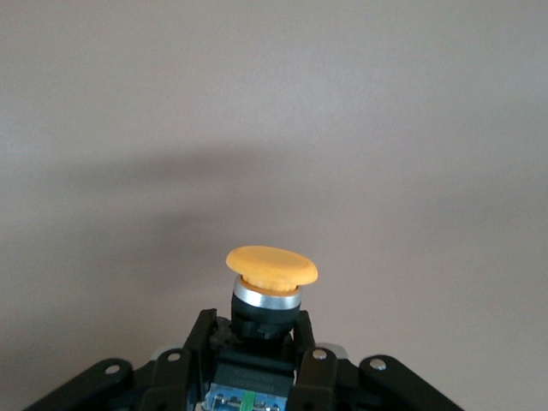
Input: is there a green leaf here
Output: no
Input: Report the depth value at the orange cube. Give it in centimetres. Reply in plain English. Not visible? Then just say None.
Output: None
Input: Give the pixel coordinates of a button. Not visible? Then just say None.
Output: (x=270, y=288)
